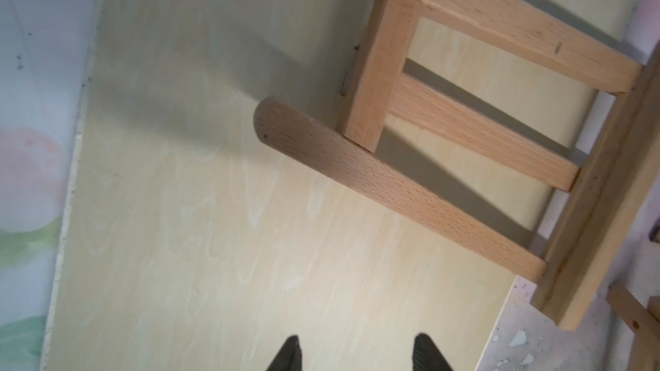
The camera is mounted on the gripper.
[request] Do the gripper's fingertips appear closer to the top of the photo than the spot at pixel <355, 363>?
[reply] yes
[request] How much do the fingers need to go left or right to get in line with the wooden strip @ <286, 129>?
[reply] left 3.1cm
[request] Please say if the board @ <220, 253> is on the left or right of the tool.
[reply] left
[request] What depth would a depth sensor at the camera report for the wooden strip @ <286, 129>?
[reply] 12.0cm
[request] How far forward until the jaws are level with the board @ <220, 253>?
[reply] 6.1cm
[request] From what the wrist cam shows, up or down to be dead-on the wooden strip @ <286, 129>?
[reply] up
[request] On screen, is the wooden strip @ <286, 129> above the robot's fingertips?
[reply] yes
